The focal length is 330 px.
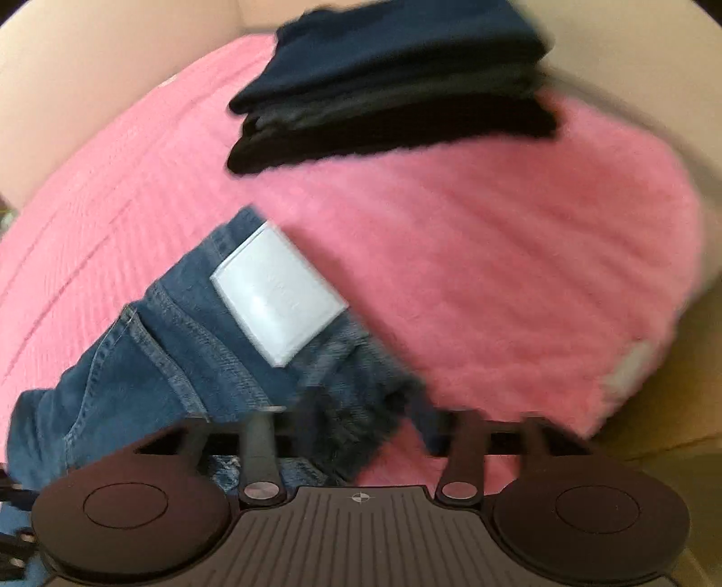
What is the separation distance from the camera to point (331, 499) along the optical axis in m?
0.056

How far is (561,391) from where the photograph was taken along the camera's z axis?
0.160 meters

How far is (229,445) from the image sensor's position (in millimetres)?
82

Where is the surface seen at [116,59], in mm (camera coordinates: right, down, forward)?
(-734, -767, 657)

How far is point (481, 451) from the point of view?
0.071 m

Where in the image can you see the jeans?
(158, 360)

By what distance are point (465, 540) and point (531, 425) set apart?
47 millimetres

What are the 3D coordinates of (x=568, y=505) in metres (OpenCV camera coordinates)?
(0.041, 0.037, 0.045)

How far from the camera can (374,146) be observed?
28.1cm

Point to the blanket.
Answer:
(495, 247)

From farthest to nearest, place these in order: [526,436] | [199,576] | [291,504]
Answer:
[526,436], [291,504], [199,576]

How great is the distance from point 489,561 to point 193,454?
65 mm

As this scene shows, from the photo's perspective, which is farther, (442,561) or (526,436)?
(526,436)

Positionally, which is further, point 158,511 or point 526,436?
point 526,436

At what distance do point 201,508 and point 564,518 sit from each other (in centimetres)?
6.5

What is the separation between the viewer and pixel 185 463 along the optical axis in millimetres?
62

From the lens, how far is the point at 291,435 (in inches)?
3.28

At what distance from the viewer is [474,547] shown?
1.63 inches

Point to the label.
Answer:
(278, 294)
